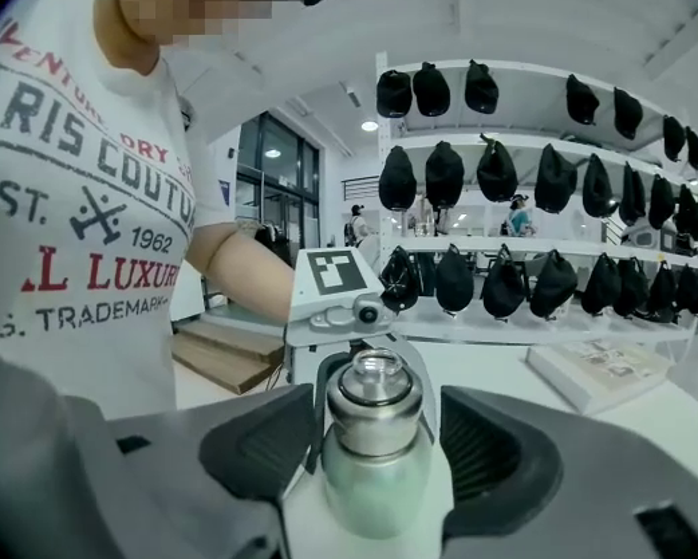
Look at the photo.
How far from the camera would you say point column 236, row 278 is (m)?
About 0.3 m
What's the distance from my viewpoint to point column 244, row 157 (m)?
About 3.7 m
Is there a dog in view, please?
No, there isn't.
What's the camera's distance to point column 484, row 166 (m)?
About 0.6 m
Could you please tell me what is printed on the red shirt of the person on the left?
The shirt is actually white, and its printed text includes "1962" and "TRADEMARK".
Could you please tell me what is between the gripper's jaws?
A pale green bottle with a metallic top
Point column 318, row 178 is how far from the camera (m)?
About 5.9 m
